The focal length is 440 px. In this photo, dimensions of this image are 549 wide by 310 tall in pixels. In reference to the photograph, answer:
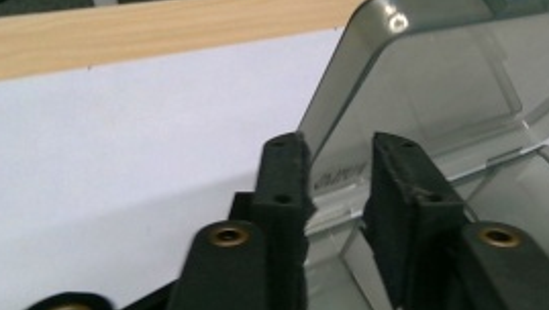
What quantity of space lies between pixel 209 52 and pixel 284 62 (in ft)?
0.188

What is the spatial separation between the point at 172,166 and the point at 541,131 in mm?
215

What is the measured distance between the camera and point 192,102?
0.302 m

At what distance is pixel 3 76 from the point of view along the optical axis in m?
0.321

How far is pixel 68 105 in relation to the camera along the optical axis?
28.5cm

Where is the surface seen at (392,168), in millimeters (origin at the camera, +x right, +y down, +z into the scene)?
(24, 3, 87)

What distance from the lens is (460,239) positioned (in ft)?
0.226

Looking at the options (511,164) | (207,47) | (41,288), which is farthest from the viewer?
(207,47)

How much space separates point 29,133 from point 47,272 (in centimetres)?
9.1

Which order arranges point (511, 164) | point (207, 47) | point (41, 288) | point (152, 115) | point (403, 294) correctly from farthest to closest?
point (207, 47) → point (152, 115) → point (511, 164) → point (41, 288) → point (403, 294)

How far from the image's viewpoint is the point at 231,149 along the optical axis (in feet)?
0.922

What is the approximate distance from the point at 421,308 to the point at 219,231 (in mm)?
39

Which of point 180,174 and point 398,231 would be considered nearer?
point 398,231

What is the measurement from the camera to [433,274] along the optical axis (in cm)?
7.5

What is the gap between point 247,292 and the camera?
59 millimetres

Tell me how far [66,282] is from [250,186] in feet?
0.351

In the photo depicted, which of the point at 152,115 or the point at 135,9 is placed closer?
the point at 152,115

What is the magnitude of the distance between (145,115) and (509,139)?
0.220 metres

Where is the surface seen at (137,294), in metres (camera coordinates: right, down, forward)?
(-0.065, 0.067, 0.214)

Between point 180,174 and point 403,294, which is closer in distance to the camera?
point 403,294

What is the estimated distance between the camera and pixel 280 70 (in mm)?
337

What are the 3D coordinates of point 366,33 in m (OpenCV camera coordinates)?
(0.020, -0.026, 0.093)

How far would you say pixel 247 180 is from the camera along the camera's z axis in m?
0.267
